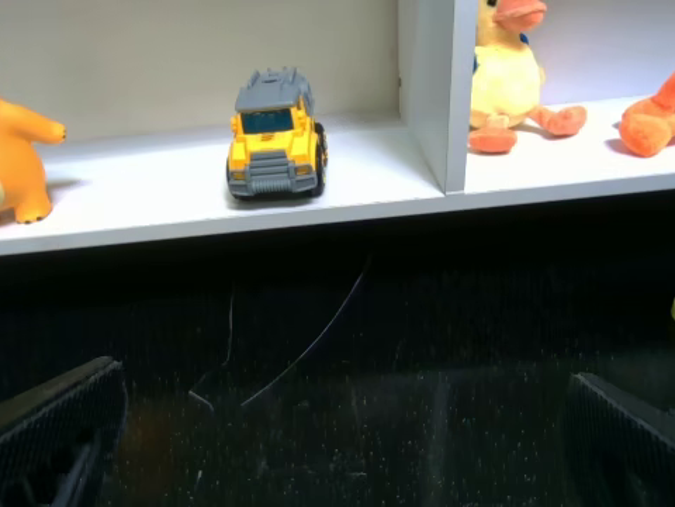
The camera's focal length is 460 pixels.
### How far does the camera sit from pixel (585, 190), in mm? A rough figure will do.
299 mm

### What is the depth value of pixel (331, 33), in mm? A rough figure will do.
412 mm

### Is pixel (502, 173) farther from the camera than pixel (284, 423)?
Yes

### Which is closest to the camera between pixel (558, 316) and pixel (239, 185)?
Pixel (239, 185)

### Give an estimate of the distance between pixel (331, 33) and pixel (502, 173). In mm, please. A rough figure will do.
213 mm

### Report the depth value at pixel (40, 138). In mm, please. A rough figure will do.
303 mm

